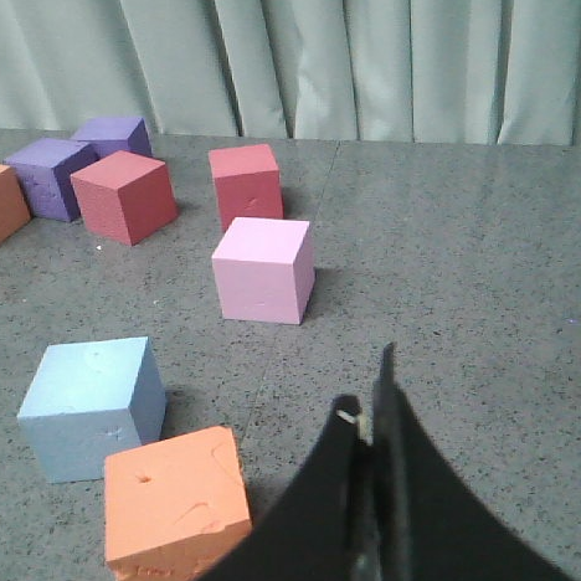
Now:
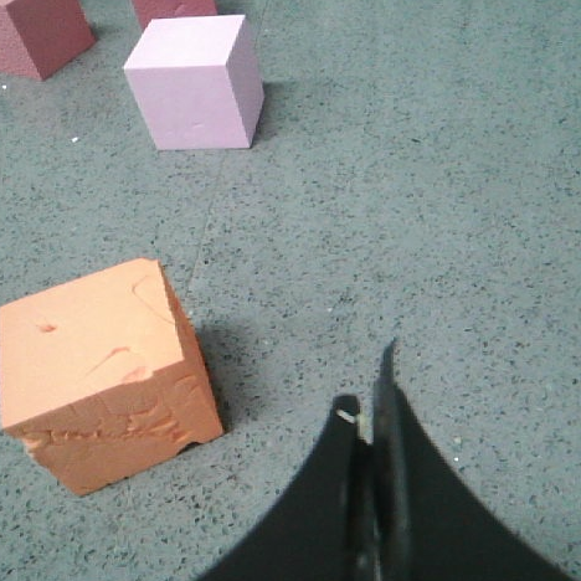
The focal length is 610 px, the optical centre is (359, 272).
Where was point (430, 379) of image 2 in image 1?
hidden
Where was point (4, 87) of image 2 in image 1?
[99, 248]
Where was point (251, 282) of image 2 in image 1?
[293, 446]
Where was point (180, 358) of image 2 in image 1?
[246, 516]
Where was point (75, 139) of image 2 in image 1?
[155, 301]
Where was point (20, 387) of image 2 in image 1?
[121, 528]
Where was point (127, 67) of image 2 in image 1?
[214, 257]
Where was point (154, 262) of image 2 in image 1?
[228, 430]
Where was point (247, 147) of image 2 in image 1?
[298, 323]
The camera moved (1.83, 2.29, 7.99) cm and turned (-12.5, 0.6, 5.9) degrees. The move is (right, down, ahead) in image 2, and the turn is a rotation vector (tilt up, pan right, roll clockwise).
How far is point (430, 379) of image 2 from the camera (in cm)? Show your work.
Match in image 1: hidden, so can't triangulate
Depth ≈ 27.4 cm
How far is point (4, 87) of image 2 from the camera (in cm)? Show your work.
Match in image 1: (99, 248)
Lens distortion: small
Without the rotation = (99, 248) rotated by (12.5, -0.6, -5.9) degrees = (76, 140)
Shift in x = 76 − 4 = 72 px
Pixels from centre = 76 − 359 = -283 px
Depth = (focal length × move right − pixels from centre × move ahead) / shift = (610 × 1.83 − (-283) × 7.99) / 72 = (1116.3 − (-2261.17)) / 72 = 3377.47 / 72 = 46.9 cm
